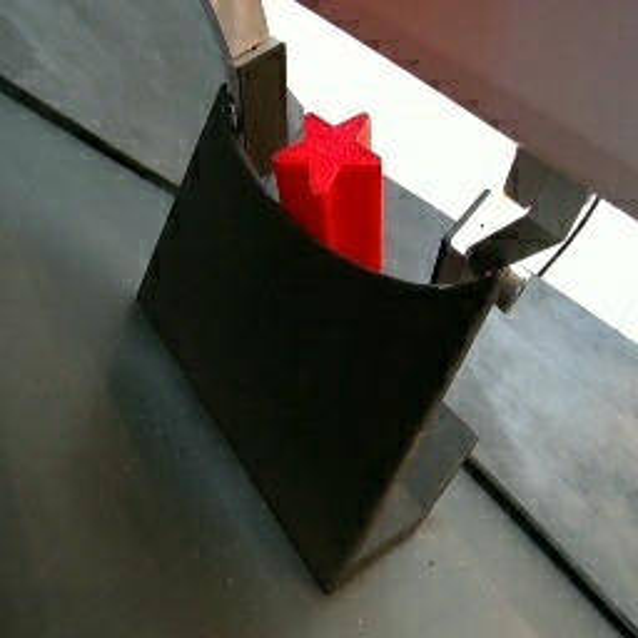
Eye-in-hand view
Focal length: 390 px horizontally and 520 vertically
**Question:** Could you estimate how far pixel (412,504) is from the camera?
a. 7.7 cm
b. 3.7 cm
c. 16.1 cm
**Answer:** c

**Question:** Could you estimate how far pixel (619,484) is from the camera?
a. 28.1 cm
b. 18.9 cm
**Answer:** a

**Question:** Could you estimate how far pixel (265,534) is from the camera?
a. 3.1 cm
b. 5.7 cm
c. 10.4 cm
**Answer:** c

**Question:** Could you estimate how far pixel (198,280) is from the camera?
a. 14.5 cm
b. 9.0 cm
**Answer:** a

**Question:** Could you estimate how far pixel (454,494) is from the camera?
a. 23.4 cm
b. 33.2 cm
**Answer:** a

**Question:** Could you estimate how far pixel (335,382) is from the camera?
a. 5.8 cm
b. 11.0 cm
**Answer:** b

